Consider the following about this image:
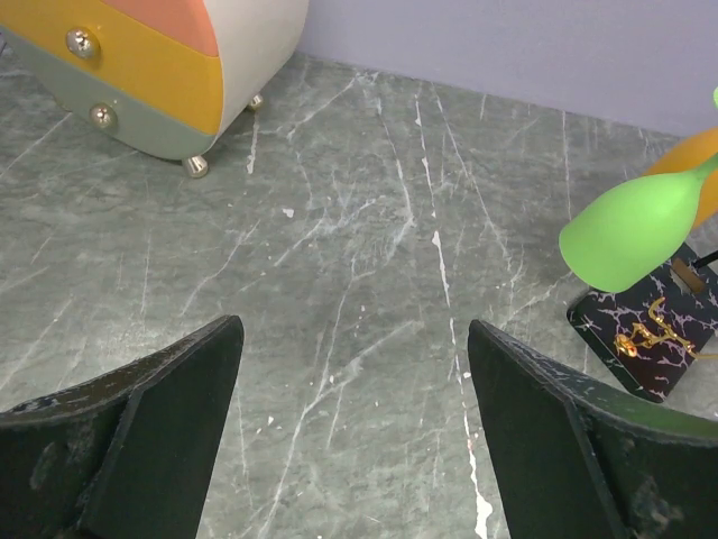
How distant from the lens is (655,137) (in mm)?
774

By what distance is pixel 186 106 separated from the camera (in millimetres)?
371

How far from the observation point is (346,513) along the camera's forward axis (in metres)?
0.369

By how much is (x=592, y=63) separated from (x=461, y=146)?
253 mm

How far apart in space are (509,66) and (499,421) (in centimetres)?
66.4

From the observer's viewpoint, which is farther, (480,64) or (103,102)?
(480,64)

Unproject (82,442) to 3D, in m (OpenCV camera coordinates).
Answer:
(-0.044, 0.027, 0.069)

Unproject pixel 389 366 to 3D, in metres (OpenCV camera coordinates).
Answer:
(0.032, 0.094, 0.440)

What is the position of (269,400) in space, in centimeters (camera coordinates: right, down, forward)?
(-7.9, 11.5, 39.4)

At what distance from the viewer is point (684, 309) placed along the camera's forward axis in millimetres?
566

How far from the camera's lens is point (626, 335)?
0.517 m

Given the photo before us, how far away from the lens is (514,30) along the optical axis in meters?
0.604

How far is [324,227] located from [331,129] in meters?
0.151

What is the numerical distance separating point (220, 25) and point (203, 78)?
0.141 ft

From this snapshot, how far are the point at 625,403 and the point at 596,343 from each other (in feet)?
1.593

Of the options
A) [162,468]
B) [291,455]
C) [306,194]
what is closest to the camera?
[162,468]

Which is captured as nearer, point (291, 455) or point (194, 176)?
point (291, 455)

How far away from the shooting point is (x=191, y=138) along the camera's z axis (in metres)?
0.403

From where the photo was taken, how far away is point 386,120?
600mm

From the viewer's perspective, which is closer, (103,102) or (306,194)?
(103,102)

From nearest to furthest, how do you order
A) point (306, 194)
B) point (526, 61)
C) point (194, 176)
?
point (194, 176)
point (306, 194)
point (526, 61)

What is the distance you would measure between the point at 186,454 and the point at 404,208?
18.02 inches

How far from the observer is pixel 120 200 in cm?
44.1
